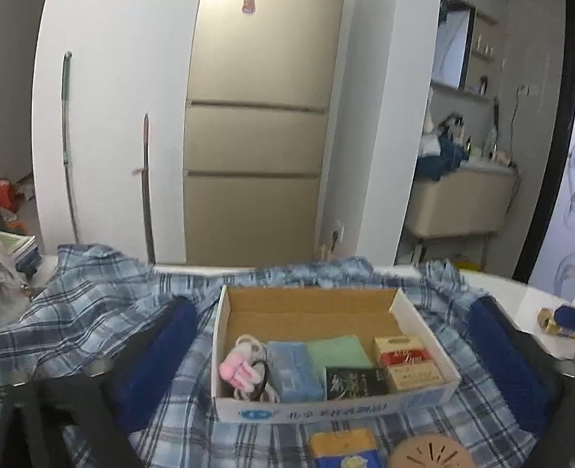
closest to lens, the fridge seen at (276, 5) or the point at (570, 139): fridge seen at (276, 5)
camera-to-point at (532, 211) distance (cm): 167.6
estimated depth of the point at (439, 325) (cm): 41.1
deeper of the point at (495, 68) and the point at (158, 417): point at (495, 68)
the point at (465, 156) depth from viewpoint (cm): 144.0
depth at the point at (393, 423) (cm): 27.3
